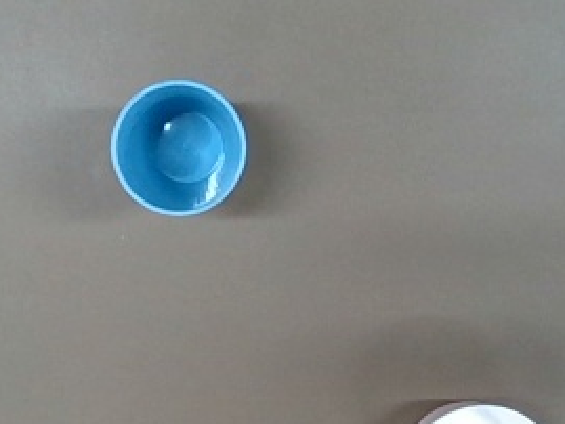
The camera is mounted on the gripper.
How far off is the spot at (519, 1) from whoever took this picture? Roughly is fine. 61 centimeters
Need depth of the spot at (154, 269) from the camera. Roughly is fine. 60 centimeters
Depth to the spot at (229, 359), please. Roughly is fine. 61 centimeters
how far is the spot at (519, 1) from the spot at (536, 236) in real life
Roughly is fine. 17 centimeters
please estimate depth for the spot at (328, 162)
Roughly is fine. 61 centimeters
